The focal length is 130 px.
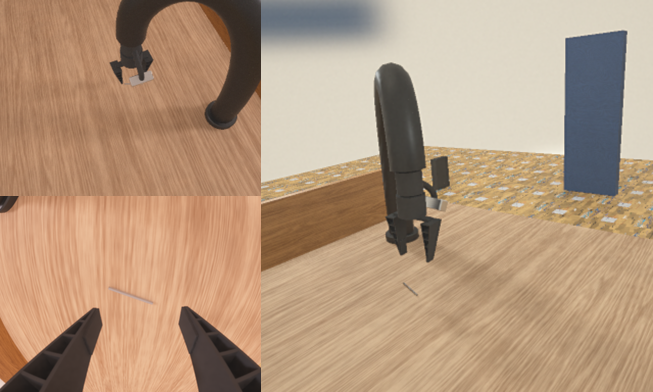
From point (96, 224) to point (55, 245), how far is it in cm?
6.2

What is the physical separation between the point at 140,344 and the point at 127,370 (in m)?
0.095

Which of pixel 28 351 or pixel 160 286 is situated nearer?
pixel 160 286

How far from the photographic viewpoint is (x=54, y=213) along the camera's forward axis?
0.398 feet

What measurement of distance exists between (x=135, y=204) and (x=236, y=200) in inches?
5.30

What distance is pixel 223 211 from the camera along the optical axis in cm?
10.5

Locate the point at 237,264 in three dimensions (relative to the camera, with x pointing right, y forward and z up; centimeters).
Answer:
(14.8, 13.3, 4.1)

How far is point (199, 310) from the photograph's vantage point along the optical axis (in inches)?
6.68

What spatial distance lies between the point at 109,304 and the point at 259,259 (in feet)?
0.793

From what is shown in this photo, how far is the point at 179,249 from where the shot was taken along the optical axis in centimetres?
13.5

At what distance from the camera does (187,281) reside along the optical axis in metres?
0.151

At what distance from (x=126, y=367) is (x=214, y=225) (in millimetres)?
290

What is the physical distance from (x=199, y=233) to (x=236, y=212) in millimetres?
70

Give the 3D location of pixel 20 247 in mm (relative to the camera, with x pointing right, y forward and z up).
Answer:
(-174, 142, 71)

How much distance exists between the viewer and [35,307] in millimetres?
191

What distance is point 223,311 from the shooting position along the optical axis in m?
0.168

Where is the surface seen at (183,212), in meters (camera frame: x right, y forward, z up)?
(0.058, 0.114, 0.090)

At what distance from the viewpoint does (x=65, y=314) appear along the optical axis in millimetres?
190

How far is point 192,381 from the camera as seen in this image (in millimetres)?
276
